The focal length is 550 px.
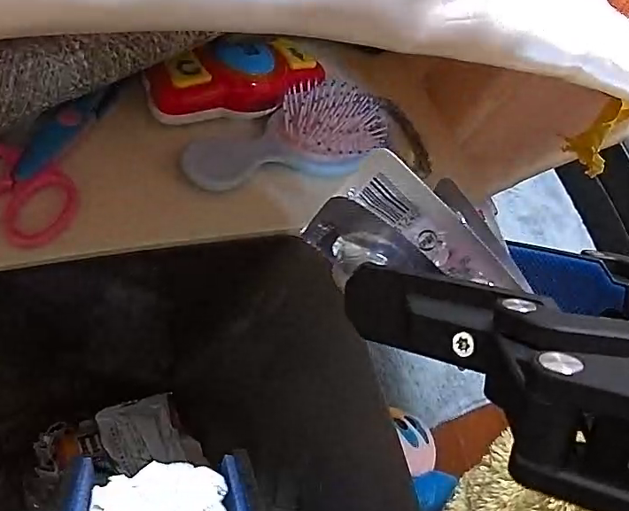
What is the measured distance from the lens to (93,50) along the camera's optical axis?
0.210m

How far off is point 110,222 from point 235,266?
0.075 metres

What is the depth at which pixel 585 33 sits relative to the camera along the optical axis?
200 mm

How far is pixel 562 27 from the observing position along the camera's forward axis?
0.621ft

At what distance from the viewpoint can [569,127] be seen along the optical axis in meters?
0.295

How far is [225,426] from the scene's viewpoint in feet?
1.211

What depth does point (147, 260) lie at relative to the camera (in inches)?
9.71

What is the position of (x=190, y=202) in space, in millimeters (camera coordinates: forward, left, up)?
(257, 58, 26)

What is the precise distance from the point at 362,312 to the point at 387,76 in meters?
0.305

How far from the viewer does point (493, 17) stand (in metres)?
0.166

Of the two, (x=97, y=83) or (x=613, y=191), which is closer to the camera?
(x=97, y=83)

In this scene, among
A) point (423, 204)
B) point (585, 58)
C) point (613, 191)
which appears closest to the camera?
point (423, 204)

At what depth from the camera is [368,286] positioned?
128mm

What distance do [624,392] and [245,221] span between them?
0.219 m

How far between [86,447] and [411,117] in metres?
0.339

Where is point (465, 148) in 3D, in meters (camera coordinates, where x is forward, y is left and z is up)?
(0.391, -0.114, 0.080)

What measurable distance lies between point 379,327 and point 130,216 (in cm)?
15.3

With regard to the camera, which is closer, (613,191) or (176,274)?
(176,274)

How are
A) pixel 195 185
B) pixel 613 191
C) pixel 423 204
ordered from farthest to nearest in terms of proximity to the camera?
pixel 613 191
pixel 195 185
pixel 423 204

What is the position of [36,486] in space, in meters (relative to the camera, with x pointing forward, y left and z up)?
(0.331, 0.195, -0.167)

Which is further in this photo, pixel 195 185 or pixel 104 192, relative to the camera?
pixel 195 185

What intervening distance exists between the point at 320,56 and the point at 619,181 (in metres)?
0.714

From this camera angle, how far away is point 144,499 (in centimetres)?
8.5
